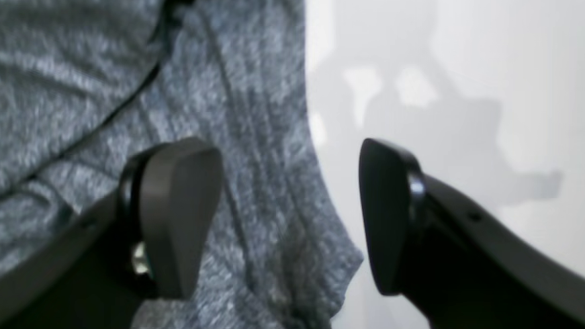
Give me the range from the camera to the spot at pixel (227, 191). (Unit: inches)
The depth is 6.5 in.

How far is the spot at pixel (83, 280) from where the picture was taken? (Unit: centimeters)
The spot at pixel (83, 280) sits about 6.4 cm away.

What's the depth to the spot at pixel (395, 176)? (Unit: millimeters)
I'd say 85 mm.

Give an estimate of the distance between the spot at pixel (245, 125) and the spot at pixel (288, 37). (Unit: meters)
My estimate is 0.041 m.

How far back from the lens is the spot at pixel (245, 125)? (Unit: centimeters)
16.0 cm.

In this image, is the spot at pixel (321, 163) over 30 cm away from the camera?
Nope

